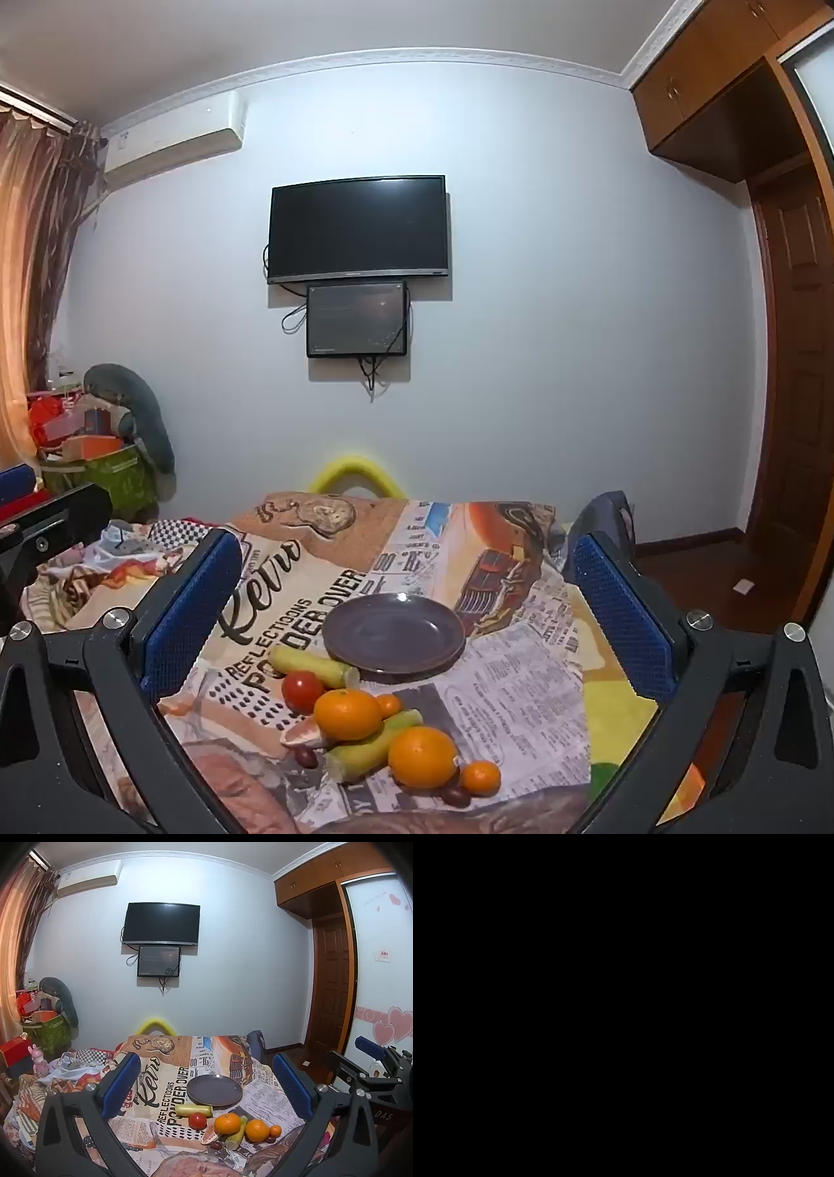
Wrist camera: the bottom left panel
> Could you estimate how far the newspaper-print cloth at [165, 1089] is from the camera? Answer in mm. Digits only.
492
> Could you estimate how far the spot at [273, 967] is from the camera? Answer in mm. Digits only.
1796
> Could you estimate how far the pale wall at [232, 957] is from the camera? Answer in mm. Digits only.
1630
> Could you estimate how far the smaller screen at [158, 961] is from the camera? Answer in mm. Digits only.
1361
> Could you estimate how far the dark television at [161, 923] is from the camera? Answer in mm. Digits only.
1300
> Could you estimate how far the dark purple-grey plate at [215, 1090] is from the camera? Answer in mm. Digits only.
511
